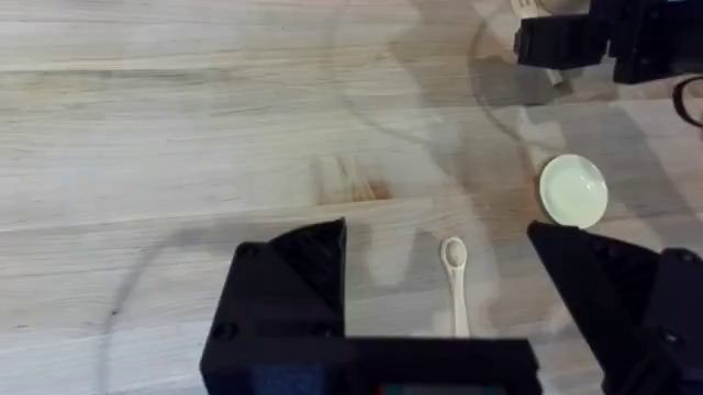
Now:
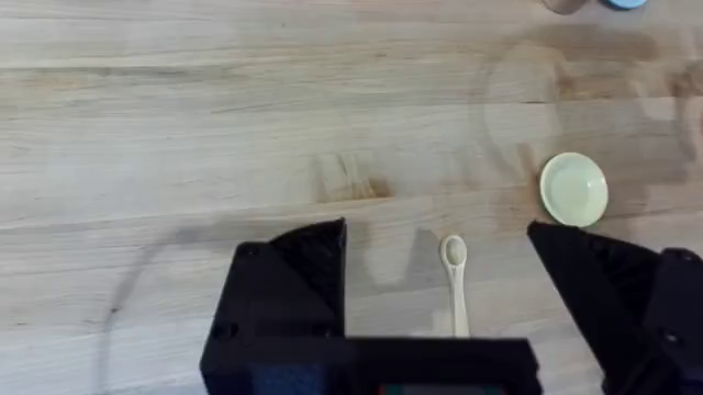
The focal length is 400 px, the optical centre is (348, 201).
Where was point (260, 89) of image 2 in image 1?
[261, 91]
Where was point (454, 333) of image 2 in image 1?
[454, 333]
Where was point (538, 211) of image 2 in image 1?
[538, 212]
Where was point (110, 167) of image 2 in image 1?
[111, 169]
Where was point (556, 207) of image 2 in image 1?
[556, 209]
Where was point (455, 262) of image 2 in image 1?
[455, 264]
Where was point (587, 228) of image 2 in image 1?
[587, 229]
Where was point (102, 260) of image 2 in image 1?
[103, 262]
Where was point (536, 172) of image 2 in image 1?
[535, 174]
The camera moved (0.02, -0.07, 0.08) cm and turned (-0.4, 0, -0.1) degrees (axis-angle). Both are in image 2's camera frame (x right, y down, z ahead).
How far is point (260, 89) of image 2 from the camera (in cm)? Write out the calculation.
Match in image 1: (261, 91)
Lens distortion: small
With the camera's turn undone = (261, 91) rotated by (0.4, 0, 0.1) degrees = (261, 88)
Disparity in x = 261 - 260 = 1 px, too small to triangulate
Depth by eye ≈ 38.2 cm
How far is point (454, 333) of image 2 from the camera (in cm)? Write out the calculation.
Match in image 1: (454, 333)
Lens distortion: small
With the camera's turn undone = (454, 333) rotated by (0.4, 0, 0.1) degrees = (454, 330)
Disparity in y = 330 - 333 = -3 px, too small to triangulate
Depth by eye ≈ 38.4 cm
